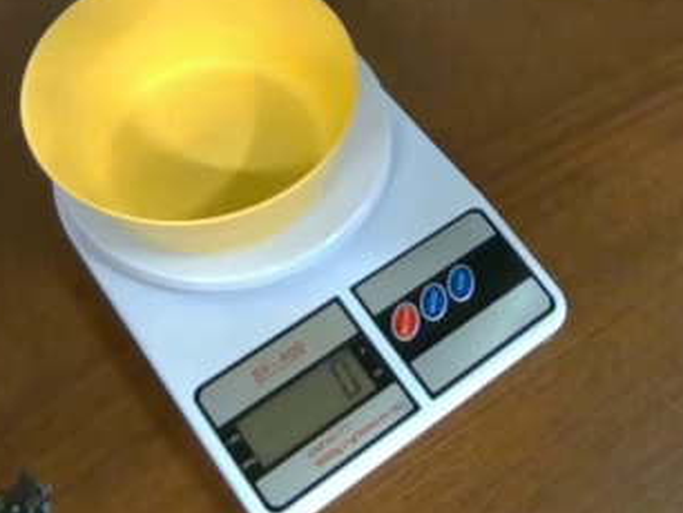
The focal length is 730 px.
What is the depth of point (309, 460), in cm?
27.0
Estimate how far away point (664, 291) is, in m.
0.33
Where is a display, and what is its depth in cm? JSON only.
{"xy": [335, 386], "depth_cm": 28.1}
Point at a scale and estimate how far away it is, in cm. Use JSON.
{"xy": [324, 335], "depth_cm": 28.7}
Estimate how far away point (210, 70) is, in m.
0.31
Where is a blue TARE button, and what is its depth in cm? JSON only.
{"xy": [458, 279], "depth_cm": 30.3}
